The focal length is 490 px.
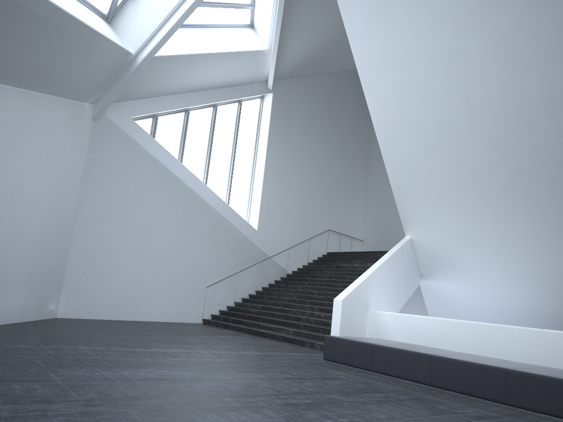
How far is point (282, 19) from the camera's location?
16.0 m

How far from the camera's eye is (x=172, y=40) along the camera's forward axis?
14.3 meters

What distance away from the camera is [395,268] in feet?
50.5

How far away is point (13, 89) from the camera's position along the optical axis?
9.69m

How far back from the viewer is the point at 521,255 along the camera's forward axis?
43.6 feet

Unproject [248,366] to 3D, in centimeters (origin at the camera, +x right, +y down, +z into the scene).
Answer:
(-54, 252, 792)

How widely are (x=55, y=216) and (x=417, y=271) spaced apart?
12105mm

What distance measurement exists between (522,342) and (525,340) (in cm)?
7

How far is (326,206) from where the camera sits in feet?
77.1

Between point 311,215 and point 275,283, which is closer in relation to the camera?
point 275,283

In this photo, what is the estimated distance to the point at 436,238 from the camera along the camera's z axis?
15.8 m

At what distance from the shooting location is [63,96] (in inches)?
467

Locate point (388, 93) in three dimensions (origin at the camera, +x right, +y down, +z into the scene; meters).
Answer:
(2.83, -3.11, 12.84)

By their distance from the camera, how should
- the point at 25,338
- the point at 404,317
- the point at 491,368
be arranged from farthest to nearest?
the point at 404,317
the point at 25,338
the point at 491,368

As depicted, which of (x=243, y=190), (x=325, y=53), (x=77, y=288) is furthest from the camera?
(x=325, y=53)

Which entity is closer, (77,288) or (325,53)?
(77,288)

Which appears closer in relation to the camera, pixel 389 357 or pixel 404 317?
pixel 389 357

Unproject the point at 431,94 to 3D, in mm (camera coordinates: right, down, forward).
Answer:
(3615, -2819, 11763)

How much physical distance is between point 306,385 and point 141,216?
9956mm

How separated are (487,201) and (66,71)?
10.8m

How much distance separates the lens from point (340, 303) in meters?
11.7

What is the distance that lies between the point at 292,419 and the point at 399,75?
9585 mm

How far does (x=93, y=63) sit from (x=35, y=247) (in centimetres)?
447
